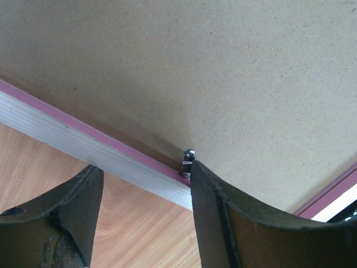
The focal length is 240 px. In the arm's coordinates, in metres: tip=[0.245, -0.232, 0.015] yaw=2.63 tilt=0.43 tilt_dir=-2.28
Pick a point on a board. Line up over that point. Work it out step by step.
Board: at (187, 67)
Spot straight below the gripper: (146, 164)
Gap right in the picture ≈ 0.021 m
Gap up in the picture ≈ 0.058 m
Picture right, in the arm's axes = (cos(yaw), sin(yaw)) = (cos(2.63), sin(2.63)) = (-0.872, 0.490)
Picture up, in the arm's axes = (-sin(yaw), cos(yaw)) = (-0.490, -0.872)
Move = gap right × picture right + gap up × picture up = 0.021 × (-0.872, 0.490) + 0.058 × (-0.490, -0.872) = (-0.047, -0.040) m
New position = tip + move = (0.245, -0.232) + (-0.047, -0.040) = (0.198, -0.272) m
Length of the move = √((-0.047)² + (-0.040)²) = 0.062 m
Lined up before moving (within 0.02 m)? 0.062 ≥ 0.02, so no
